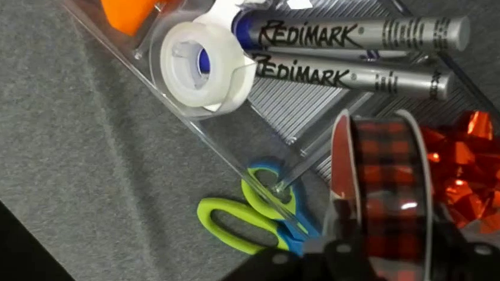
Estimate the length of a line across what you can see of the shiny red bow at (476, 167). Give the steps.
True size: about 6.6 cm
Edges: (461, 116), (496, 230)
Size in pixels = sqrt((496 - 461)^2 + (230 - 116)^2) = 119 px
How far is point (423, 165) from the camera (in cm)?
16.4
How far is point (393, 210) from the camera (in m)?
0.155
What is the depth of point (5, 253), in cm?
90.1
